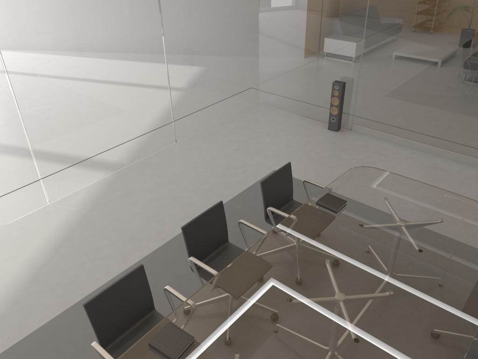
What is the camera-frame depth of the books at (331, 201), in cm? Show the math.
Edge pixels: (320, 198), (342, 208)
True size parallel to the image plane ≈ 19.1 cm
Size in the image = √((342 - 320)² + (208 - 198)²) = 24 px
Focal length ≈ 410 px
Depth = focal length × true size / size in the image = 410 × 19.1 / 24 = 326.3 cm
